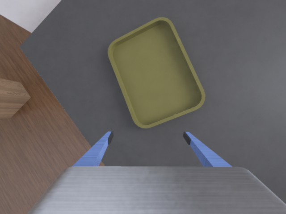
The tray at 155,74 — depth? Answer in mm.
264 mm

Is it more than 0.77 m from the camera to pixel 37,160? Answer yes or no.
Yes

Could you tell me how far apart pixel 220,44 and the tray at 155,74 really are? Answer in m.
0.142 m

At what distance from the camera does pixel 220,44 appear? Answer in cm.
24.6 cm

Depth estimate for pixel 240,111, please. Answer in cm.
23.5 cm

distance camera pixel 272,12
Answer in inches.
9.1 in

